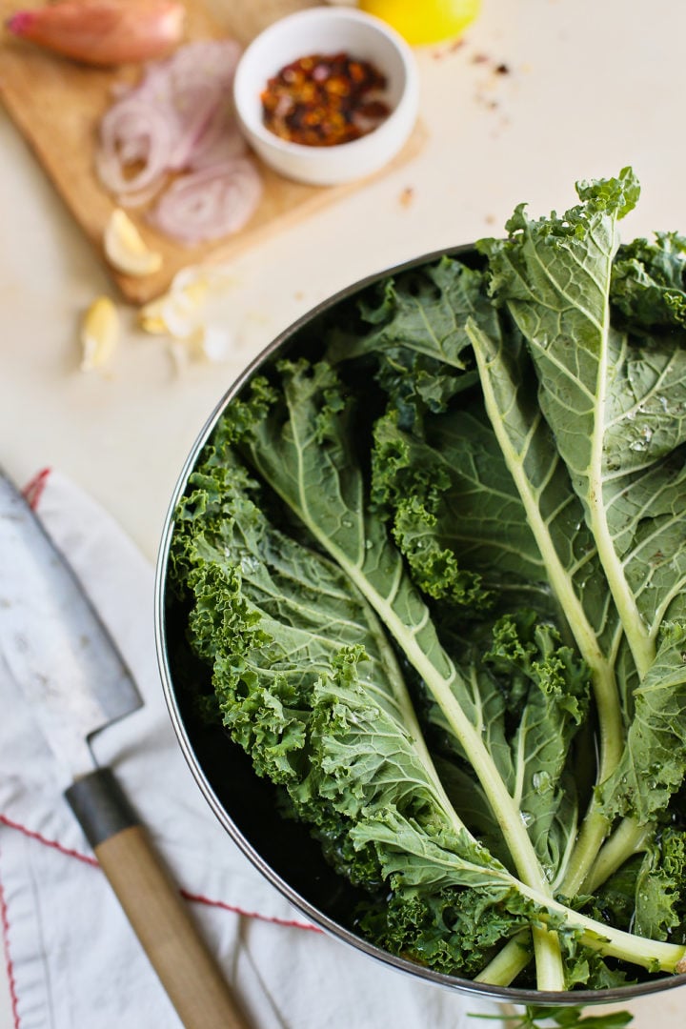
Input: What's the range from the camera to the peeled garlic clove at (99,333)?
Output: 57.6 centimetres
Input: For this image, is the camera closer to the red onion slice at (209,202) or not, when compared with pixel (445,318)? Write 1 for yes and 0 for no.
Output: 0
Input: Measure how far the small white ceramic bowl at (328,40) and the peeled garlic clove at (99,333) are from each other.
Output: 15.3 centimetres
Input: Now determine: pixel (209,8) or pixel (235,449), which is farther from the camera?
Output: pixel (209,8)
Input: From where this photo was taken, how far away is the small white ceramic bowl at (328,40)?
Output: 60.2 centimetres
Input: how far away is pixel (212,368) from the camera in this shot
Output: 57.4 centimetres
